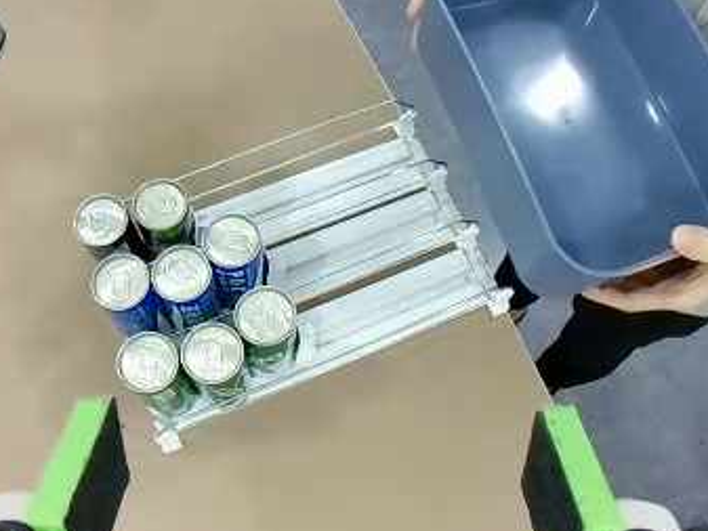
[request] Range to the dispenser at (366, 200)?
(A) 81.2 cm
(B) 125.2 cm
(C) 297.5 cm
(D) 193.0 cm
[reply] A
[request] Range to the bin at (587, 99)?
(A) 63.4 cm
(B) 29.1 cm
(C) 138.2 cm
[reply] A
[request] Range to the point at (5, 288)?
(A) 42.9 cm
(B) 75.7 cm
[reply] B
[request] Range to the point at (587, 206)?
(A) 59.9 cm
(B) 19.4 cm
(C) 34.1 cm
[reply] A
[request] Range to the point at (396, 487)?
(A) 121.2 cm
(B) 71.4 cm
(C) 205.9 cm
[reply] B
